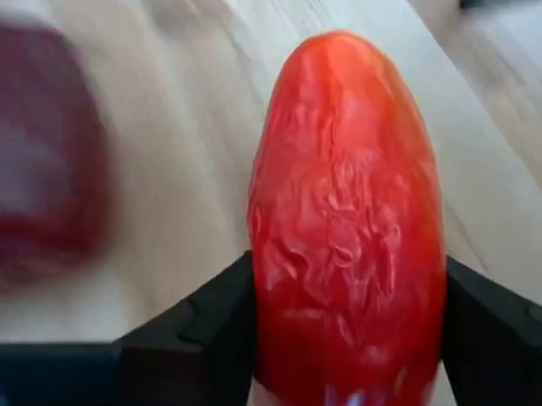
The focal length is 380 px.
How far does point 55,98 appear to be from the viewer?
0.112 metres

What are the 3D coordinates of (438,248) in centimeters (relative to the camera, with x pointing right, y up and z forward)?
(3.8, -1.0, 8.2)

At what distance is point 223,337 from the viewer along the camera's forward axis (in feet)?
0.226

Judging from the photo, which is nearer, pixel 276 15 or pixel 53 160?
pixel 53 160

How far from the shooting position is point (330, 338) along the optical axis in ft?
0.241

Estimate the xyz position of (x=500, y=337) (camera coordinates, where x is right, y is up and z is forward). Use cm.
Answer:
(4.2, -2.4, 6.5)

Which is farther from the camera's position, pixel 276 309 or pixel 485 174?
pixel 485 174

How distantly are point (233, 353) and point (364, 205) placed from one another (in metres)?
0.039

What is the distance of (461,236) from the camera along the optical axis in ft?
0.482

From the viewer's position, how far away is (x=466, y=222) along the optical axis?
0.491 ft

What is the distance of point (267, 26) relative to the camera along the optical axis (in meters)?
0.195

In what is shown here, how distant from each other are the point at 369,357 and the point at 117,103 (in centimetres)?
15.4

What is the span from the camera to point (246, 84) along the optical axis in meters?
0.180

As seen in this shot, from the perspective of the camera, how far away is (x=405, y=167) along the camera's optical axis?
83 mm

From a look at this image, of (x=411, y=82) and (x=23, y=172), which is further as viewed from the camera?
(x=411, y=82)

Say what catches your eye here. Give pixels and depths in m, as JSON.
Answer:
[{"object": "red-orange oval fruit", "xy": [347, 226], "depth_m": 0.076}]

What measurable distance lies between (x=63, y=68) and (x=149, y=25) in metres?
0.092

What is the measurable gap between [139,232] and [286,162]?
0.285 ft
